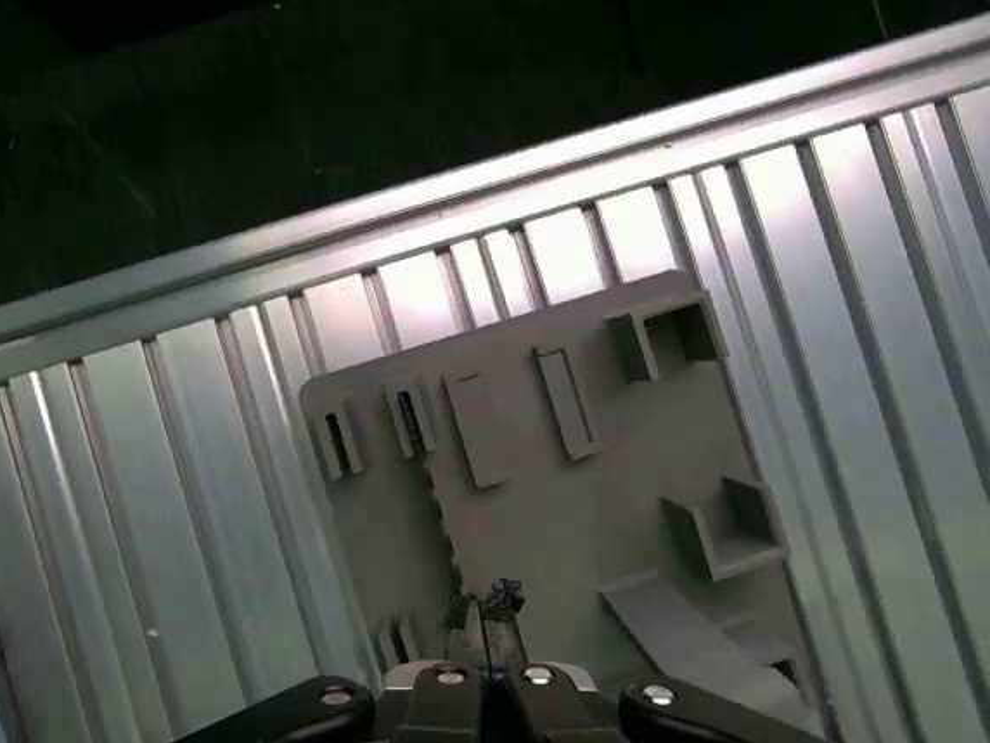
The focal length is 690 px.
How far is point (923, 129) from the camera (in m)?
0.362
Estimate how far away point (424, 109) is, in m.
1.184
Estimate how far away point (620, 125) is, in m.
0.358
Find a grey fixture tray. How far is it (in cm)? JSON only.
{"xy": [558, 449], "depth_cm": 34.5}
